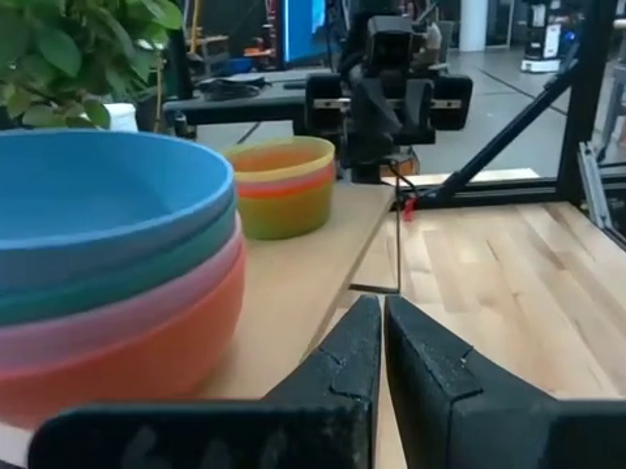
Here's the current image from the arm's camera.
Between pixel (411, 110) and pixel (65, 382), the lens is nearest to pixel (65, 382).
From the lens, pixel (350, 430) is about 35 millimetres away.
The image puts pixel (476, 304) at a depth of 502 millimetres.
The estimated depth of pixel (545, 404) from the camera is 35 millimetres.
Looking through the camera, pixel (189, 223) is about 172 millimetres away.
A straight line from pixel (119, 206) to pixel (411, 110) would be 306 millimetres long.
